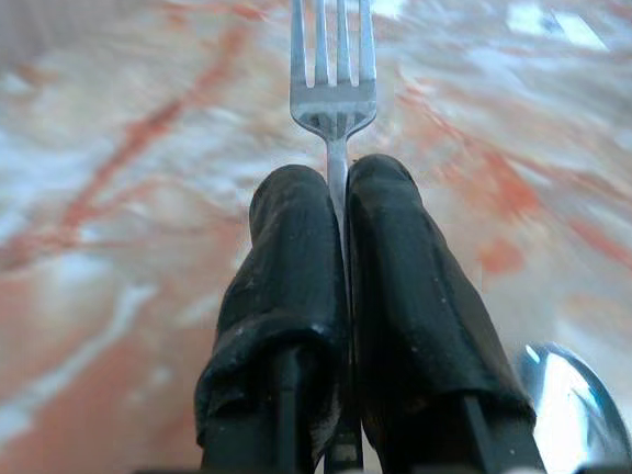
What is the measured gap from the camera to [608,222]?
0.236m

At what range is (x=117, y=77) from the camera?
13.07 inches

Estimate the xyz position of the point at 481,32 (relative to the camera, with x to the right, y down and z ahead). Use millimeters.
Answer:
(177, -220, 464)

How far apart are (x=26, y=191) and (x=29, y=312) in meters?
0.085

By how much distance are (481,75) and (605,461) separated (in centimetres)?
32.9

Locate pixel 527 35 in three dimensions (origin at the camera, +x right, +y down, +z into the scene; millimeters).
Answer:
(229, -219, 467)

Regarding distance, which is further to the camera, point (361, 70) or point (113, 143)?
point (113, 143)

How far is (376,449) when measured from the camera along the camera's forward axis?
0.222 ft

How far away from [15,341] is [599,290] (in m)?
0.246

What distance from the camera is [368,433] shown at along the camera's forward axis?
0.070m

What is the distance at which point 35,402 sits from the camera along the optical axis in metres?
0.147

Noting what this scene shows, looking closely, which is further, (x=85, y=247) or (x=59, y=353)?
(x=85, y=247)

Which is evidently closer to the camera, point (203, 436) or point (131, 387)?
point (203, 436)

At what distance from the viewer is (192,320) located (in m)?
0.176

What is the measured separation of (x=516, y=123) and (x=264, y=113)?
18.2cm

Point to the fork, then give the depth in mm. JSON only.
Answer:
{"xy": [335, 101], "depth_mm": 118}

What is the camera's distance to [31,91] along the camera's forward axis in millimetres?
308

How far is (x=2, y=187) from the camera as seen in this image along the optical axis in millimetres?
230
